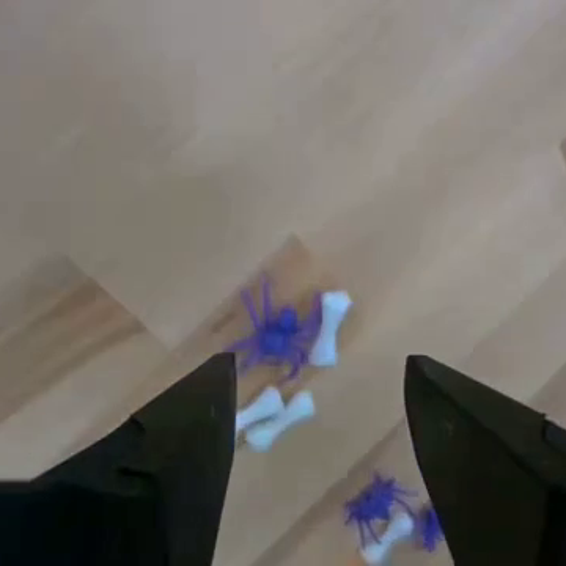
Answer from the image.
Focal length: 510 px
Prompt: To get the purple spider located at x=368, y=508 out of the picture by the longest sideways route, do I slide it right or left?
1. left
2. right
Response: 1

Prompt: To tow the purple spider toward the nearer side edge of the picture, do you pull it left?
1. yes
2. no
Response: 2

